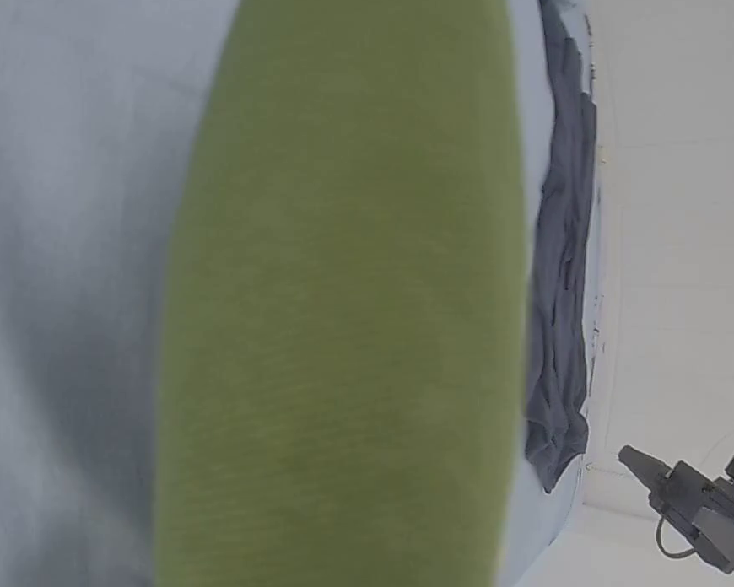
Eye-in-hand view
Question: What's the 3D distance the spot at <581, 429> to the spot at <589, 440>?
Answer: 28.9 centimeters

Question: What's the range from the camera to the spot at <589, 440>?
Answer: 85.2 centimeters

Question: Is the spot at <525, 507> in excess of 30 centimeters from the lens? Return a boolean.
Answer: true

Question: Does the spot at <632, 105> fall at a range of less than 130 centimeters from the camera? Return a boolean.
Answer: true

